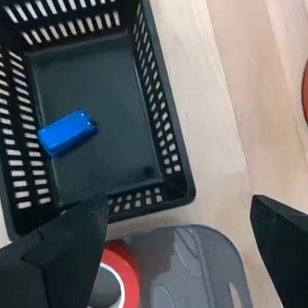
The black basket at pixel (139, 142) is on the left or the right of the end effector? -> The black basket at pixel (139, 142)? left.
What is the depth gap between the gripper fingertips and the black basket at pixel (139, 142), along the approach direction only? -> Roughly 0.118 m.
